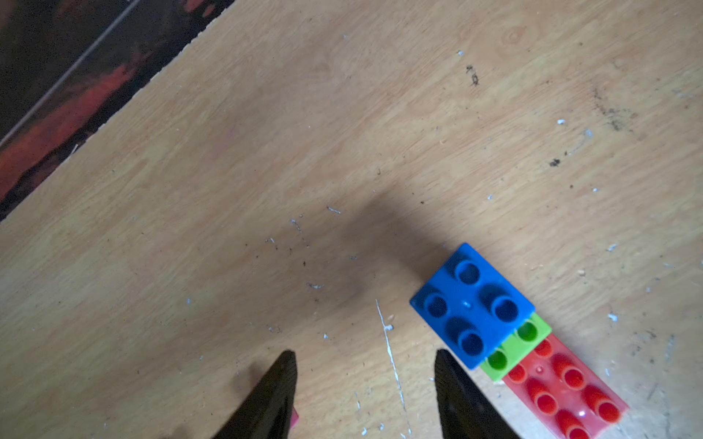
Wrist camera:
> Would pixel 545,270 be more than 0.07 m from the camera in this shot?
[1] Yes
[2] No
1
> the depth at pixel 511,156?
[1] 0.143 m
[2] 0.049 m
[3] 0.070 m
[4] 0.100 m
1
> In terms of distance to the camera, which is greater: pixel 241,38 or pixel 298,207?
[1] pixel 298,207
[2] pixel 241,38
2
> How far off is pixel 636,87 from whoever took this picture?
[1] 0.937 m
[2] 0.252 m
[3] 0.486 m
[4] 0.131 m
4
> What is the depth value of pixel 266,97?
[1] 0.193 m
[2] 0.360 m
1
